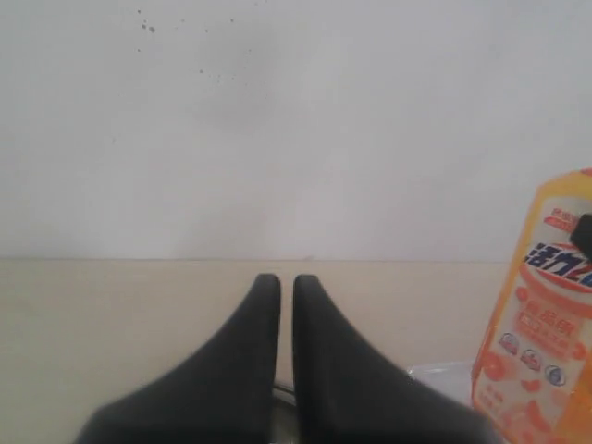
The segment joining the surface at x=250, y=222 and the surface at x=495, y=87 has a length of 16.4 in.
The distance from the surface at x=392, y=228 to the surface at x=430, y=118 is 7.6 in.
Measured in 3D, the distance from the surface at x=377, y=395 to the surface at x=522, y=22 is 28.1 in.
